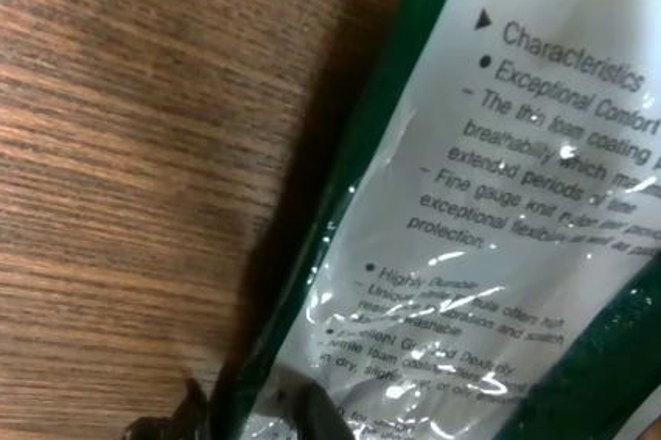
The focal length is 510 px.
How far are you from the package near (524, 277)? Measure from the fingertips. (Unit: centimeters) 5.4cm
